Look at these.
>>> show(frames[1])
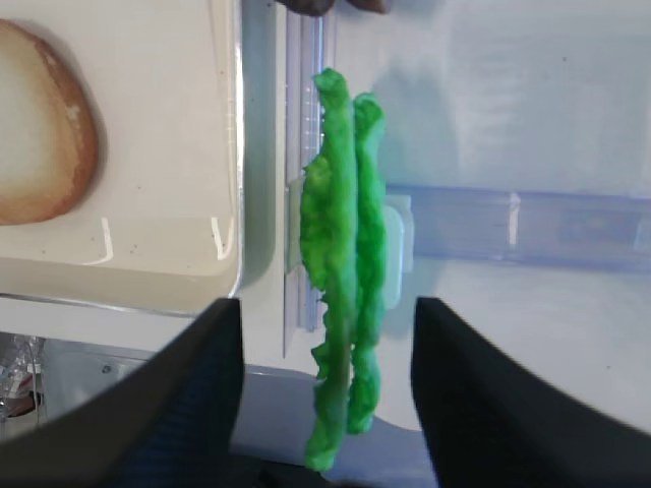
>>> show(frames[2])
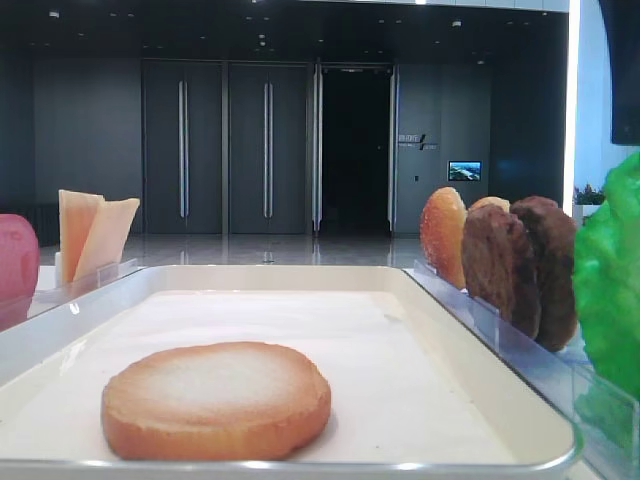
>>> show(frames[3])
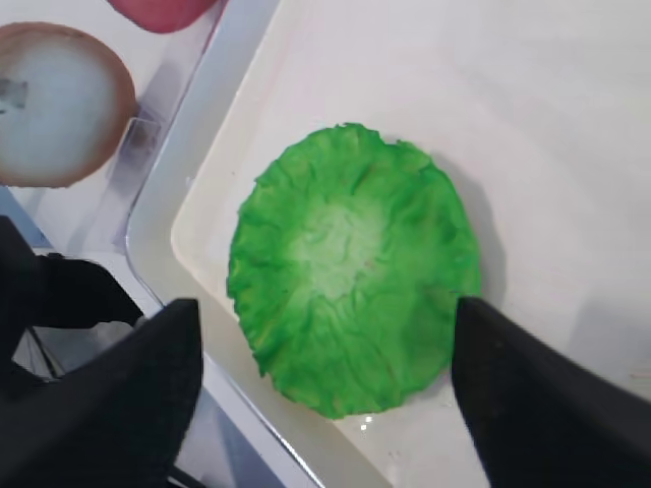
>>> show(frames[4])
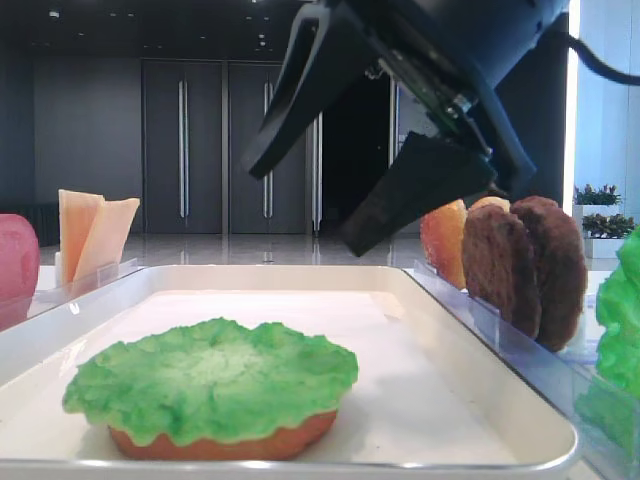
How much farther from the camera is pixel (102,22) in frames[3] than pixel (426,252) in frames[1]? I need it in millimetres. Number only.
116

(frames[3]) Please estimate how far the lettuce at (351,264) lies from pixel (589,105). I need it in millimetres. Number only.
107

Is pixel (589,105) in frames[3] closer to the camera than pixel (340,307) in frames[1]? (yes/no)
No.

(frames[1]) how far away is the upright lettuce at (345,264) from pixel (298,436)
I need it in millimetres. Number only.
479

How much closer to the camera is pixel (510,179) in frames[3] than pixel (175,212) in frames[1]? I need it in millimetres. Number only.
47

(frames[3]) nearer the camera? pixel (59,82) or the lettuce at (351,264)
lettuce at (351,264)

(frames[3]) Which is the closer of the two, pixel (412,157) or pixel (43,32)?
pixel (412,157)

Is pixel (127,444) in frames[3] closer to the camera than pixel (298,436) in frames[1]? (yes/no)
Yes.

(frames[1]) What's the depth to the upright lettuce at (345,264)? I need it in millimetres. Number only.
109

